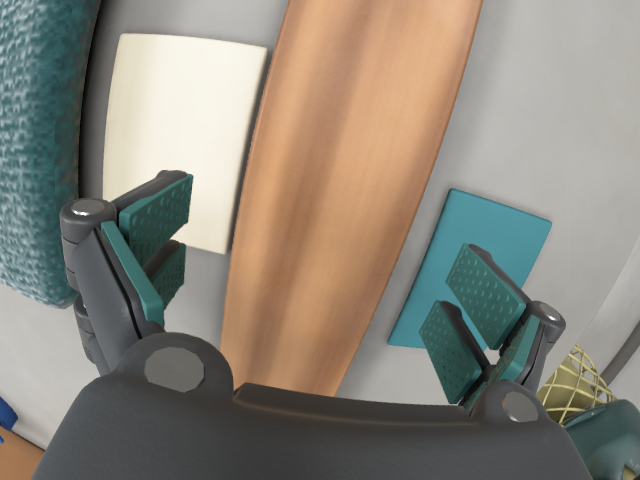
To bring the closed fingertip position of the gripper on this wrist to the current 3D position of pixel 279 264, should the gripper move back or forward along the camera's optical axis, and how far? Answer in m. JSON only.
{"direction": "forward", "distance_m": 0.040}

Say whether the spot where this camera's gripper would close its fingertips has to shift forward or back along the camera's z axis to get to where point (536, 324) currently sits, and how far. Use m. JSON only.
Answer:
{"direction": "back", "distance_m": 0.054}

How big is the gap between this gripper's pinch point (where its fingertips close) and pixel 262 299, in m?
0.065

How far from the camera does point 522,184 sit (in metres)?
0.171

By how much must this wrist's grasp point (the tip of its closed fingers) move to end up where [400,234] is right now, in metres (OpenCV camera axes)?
(0.042, -0.013, 0.034)

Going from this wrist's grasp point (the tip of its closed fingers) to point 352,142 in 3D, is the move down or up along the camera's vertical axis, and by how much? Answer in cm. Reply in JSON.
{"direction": "up", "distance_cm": 5.6}

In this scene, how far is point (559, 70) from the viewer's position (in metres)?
0.138

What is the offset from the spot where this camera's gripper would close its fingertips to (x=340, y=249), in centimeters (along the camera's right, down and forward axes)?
(1.1, -0.5, 3.7)

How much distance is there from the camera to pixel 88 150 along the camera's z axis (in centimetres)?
15.6

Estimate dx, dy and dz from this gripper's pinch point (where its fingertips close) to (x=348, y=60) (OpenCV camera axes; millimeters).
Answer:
(13, -91, -3)

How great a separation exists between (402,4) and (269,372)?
0.233m

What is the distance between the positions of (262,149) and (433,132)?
82 millimetres

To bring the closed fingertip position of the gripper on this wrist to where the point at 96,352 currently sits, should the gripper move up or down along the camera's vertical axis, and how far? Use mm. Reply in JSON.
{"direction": "down", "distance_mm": 21}

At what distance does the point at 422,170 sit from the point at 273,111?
77mm

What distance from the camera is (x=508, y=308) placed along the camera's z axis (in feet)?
0.290

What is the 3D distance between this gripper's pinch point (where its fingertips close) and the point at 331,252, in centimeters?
3.8

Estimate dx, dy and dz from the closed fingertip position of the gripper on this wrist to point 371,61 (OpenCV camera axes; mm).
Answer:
(23, -91, -3)

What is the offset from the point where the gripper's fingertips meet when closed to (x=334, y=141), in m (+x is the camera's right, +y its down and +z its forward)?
(0.007, -0.056, 0.013)

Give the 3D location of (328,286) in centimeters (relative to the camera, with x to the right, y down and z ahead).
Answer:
(0.5, 2.6, 17.5)

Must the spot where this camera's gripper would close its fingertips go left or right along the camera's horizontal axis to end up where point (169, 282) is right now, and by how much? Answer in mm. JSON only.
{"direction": "left", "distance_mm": 58}
